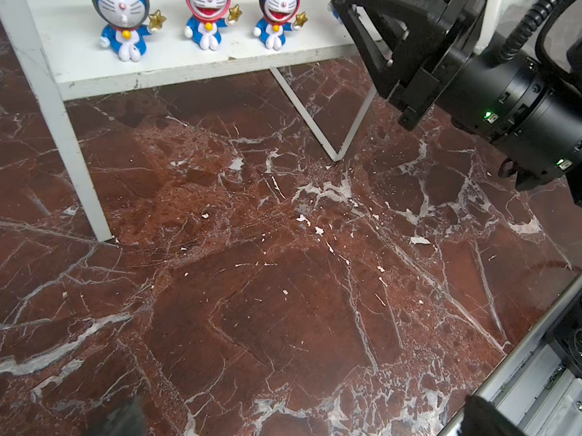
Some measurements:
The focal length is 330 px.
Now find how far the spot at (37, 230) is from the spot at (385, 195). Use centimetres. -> 38.1 cm
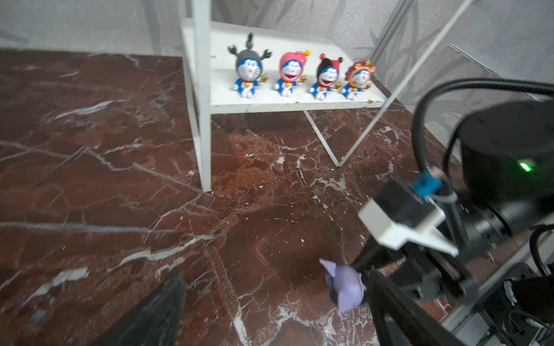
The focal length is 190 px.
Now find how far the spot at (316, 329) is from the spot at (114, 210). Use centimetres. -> 31.9 cm
